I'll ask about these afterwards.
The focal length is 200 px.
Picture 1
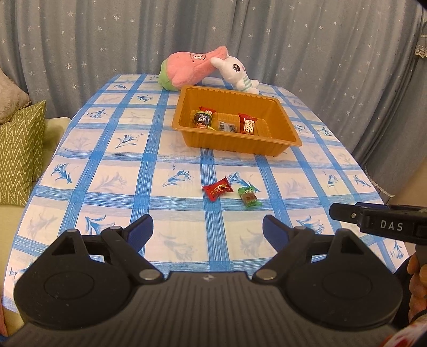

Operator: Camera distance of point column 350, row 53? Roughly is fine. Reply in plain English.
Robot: Somewhere near 78 cm.
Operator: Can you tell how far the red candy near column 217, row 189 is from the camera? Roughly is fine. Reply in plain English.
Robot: Its depth is about 33 cm.
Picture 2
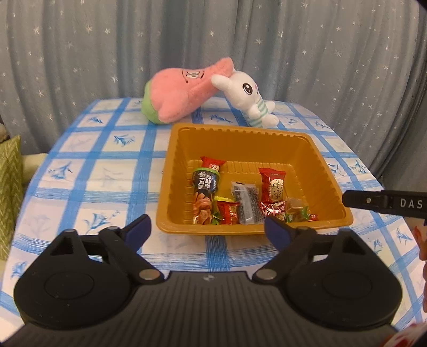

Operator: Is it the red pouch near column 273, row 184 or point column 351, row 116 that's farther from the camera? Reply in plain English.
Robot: Point column 351, row 116, by depth.
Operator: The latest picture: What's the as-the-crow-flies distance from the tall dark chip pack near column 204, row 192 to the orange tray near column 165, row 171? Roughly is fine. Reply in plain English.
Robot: That's roughly 7 cm.
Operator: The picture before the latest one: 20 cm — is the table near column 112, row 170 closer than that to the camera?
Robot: No
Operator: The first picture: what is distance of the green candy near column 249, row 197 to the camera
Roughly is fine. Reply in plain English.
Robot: 33 cm or so.
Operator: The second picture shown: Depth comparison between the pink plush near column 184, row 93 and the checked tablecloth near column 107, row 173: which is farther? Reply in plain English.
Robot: The pink plush is the farther one.
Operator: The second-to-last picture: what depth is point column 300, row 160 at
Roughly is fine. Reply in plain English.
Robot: 45 cm.
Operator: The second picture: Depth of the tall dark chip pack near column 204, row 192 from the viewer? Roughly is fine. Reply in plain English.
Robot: The camera is 30 cm from the tall dark chip pack near column 204, row 192.
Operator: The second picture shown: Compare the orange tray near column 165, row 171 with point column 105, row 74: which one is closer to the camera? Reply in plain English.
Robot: The orange tray near column 165, row 171 is closest.
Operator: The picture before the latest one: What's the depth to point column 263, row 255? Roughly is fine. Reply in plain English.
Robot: Close to 27 cm.
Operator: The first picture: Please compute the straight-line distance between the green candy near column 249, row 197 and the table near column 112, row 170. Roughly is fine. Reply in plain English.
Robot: That's roughly 26 cm.
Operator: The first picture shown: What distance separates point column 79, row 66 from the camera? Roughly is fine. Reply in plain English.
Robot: It's roughly 71 cm from the lens.
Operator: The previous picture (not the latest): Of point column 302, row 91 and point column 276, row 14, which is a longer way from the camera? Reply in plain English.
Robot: I'd go with point column 302, row 91.
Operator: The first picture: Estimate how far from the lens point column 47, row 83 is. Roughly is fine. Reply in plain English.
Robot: Close to 73 cm.
